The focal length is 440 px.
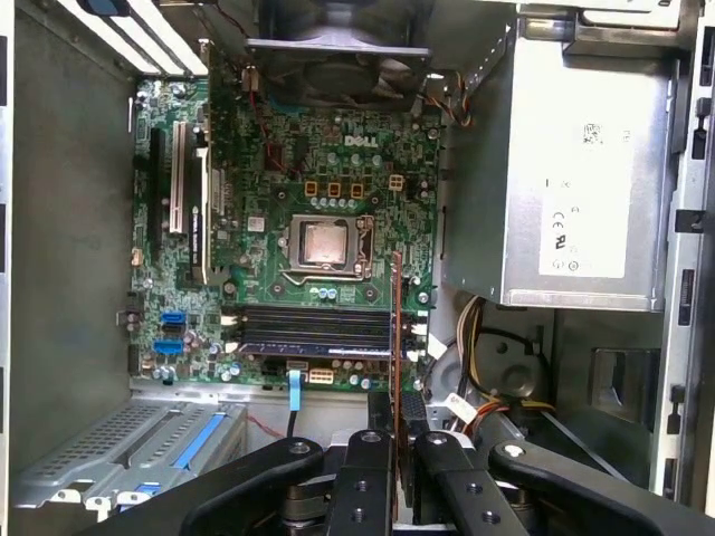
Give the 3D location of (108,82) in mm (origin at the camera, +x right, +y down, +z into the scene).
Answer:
(-182, -140, 319)

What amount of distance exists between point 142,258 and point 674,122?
36.3cm

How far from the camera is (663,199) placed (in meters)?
0.214

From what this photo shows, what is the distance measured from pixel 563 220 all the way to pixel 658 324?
0.243 feet

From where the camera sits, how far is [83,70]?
29.1 centimetres

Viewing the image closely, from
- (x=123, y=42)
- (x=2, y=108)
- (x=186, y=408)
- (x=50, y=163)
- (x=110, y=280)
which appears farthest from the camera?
(x=186, y=408)

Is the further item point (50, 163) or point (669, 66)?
point (50, 163)

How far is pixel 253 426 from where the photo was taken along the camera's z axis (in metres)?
0.382

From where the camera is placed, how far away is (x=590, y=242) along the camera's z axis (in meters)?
0.216

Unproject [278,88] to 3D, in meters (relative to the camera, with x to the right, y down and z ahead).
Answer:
(-0.049, -0.114, 0.272)

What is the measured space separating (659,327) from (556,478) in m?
0.169

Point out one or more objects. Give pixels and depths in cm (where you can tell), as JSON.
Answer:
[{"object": "power supply", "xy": [581, 179], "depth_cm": 21.4}, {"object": "ram", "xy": [397, 324]}, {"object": "processor socket", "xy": [324, 240], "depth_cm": 35.2}]

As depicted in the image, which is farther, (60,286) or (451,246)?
(451,246)

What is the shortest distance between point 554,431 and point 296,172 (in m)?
0.267

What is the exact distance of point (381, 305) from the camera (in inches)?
14.19

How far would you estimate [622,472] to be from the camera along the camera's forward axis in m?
0.243

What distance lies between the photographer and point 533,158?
213 mm

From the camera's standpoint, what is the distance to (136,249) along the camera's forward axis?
0.352m
